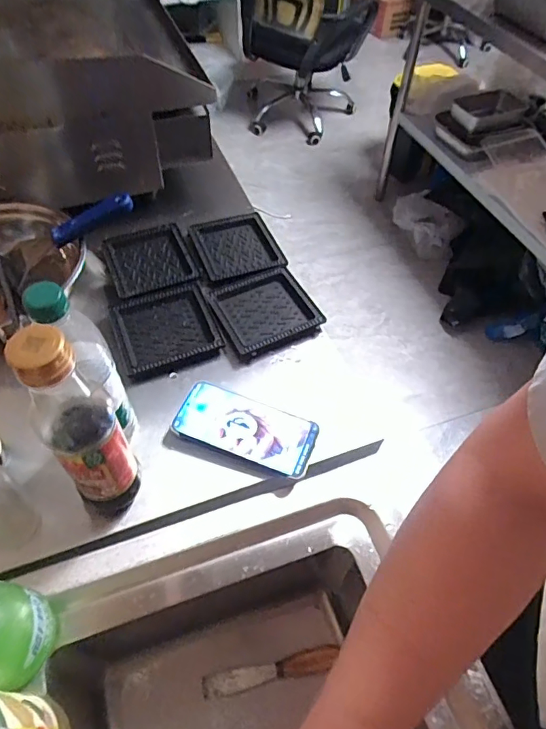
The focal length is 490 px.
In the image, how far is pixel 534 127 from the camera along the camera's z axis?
202.5cm

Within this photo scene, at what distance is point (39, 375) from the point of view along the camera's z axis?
351 millimetres

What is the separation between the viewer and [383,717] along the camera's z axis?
28.9 centimetres

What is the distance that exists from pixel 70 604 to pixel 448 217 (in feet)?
7.32

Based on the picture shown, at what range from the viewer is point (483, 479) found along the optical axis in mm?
291

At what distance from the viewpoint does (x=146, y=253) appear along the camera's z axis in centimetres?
79.9

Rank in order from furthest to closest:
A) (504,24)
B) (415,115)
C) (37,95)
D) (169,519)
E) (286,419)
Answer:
(415,115) > (504,24) > (37,95) > (286,419) > (169,519)

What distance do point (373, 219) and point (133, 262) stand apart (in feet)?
6.93

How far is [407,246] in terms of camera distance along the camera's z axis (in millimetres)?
2304

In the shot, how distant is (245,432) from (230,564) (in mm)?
147

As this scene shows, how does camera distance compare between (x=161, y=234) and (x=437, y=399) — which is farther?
(x=437, y=399)

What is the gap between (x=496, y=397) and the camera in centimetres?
185.1

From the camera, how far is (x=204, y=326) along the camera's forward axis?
69.6 centimetres

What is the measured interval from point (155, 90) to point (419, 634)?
2.629 feet

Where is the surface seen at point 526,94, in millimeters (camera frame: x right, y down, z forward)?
(1149, -1223, 2205)

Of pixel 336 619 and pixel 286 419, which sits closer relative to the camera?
pixel 286 419

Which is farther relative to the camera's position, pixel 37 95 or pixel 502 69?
pixel 502 69

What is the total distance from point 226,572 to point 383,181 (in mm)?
2574

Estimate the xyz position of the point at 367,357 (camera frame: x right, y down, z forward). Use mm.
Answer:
(370, -28, 1916)

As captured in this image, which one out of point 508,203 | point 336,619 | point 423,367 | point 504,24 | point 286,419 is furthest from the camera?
point 423,367

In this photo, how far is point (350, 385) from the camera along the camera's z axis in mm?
1893

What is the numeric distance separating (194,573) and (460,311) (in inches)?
70.82

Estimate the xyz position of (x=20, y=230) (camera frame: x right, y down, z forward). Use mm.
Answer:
(-394, -210, 761)
